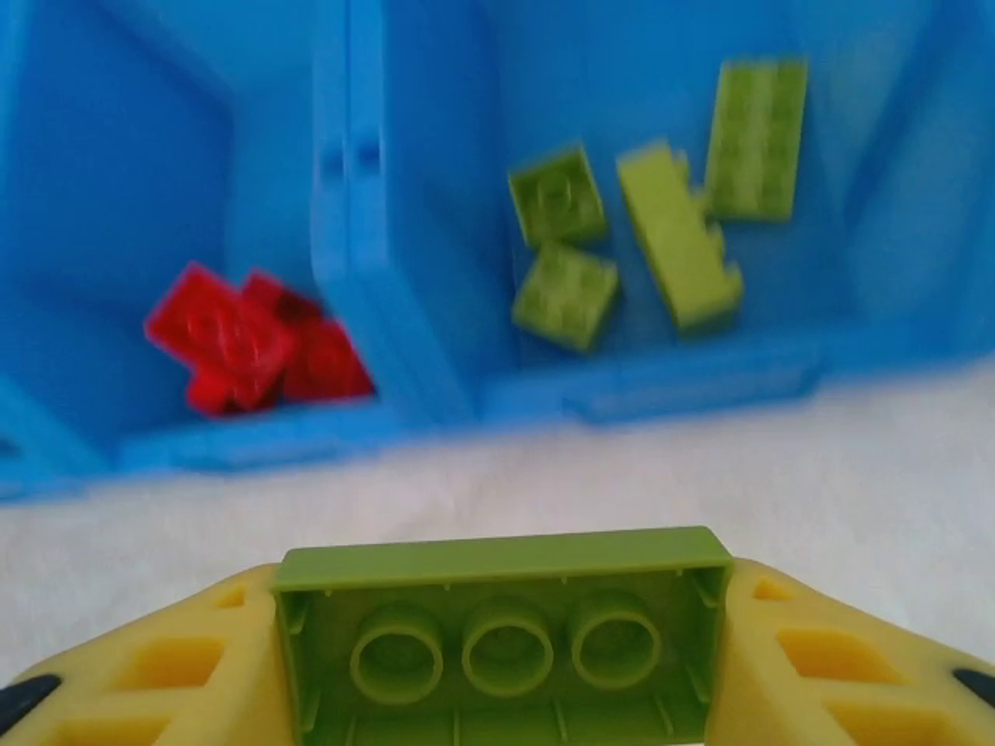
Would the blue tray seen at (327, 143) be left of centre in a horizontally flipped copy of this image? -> no
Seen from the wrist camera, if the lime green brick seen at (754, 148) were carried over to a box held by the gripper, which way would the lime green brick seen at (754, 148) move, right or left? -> left
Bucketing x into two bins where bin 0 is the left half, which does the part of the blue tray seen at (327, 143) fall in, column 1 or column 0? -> column 0
